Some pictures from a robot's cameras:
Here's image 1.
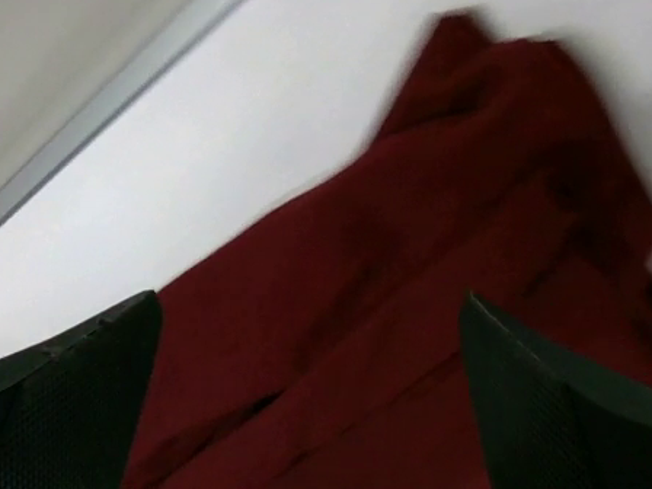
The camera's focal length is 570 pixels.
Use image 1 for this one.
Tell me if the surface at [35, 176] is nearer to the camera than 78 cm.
yes
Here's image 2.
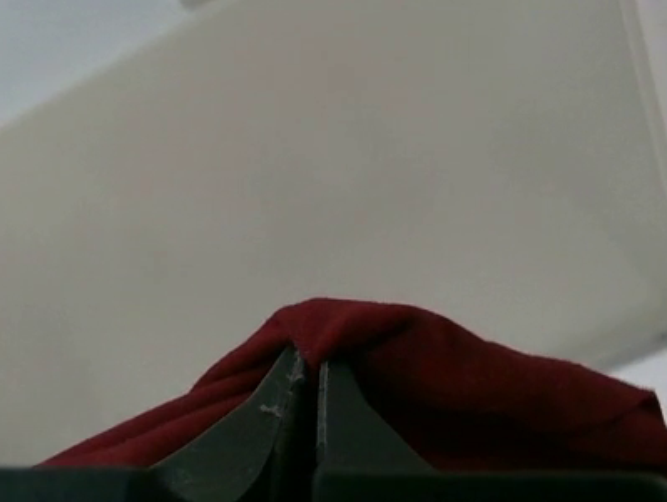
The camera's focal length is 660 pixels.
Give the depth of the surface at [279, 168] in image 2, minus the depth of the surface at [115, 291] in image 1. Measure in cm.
24.9 cm
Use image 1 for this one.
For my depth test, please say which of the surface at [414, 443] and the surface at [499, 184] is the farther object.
the surface at [414, 443]
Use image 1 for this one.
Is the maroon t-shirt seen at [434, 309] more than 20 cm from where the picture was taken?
yes
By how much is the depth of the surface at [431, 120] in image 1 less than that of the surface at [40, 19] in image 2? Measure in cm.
37.3 cm
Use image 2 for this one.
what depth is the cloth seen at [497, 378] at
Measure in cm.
13.2 cm
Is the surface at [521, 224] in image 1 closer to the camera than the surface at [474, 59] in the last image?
yes
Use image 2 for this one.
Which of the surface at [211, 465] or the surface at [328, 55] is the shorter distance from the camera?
the surface at [211, 465]
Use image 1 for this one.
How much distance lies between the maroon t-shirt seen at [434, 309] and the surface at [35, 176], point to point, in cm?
35.1 cm
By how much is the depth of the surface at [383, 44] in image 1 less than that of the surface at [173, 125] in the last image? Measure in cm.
35.9 cm
